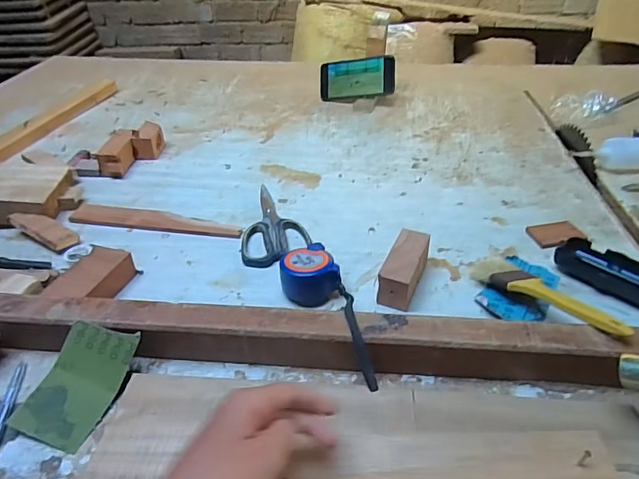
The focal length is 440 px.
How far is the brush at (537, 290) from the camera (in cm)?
44.5
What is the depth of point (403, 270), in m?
0.479
